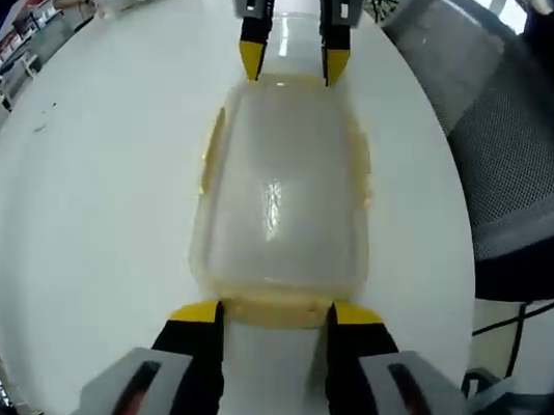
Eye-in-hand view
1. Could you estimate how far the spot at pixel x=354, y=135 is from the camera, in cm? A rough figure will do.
17 centimeters
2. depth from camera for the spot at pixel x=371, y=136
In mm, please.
170 millimeters
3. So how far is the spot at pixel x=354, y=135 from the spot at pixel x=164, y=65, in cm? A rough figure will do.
24 centimeters
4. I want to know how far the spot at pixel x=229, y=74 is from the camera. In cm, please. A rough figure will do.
20 centimeters
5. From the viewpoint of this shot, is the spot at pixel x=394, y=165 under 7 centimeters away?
No
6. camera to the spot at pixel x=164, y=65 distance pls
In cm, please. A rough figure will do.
21 centimeters
